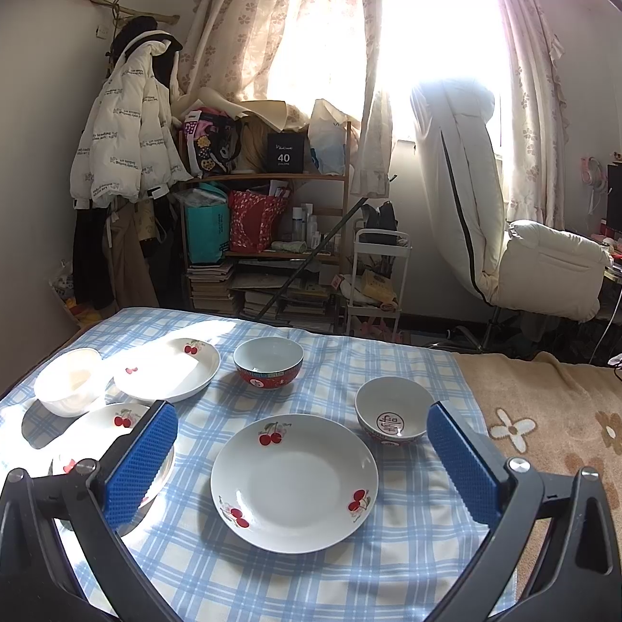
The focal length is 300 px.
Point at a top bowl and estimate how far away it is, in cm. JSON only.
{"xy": [265, 361], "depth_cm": 50.0}
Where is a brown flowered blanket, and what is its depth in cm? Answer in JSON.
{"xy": [536, 424], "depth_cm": 35.2}
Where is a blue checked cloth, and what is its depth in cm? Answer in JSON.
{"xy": [419, 536], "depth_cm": 23.6}
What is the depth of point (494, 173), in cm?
58.2
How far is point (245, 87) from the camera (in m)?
1.09
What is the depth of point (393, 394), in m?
0.41
